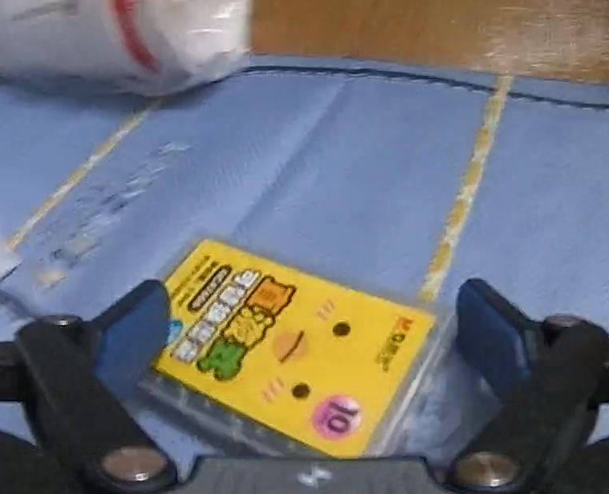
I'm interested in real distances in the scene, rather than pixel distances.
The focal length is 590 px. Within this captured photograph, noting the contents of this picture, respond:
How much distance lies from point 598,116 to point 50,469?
0.21 m

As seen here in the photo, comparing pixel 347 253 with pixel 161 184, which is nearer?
pixel 347 253

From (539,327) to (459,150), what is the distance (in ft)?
0.38

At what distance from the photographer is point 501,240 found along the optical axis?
17.1cm

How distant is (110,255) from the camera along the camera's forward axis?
7.44 inches

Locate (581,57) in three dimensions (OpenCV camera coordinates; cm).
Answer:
(12.3, -8.0, 23.3)

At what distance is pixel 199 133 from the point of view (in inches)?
9.12

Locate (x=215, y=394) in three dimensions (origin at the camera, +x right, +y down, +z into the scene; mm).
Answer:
(-21, 36, 139)

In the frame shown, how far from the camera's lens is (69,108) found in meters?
0.26

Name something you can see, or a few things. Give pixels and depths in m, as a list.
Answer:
- yellow packet (294,358): 0.142 m

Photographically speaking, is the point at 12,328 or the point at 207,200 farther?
the point at 207,200

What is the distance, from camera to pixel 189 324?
0.506ft

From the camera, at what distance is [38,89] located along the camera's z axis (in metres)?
0.28

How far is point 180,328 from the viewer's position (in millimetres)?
154

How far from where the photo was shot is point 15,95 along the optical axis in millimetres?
284

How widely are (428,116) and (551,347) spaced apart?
147 millimetres

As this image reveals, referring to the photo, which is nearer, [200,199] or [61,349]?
[61,349]

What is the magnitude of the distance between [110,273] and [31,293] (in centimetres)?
2.8
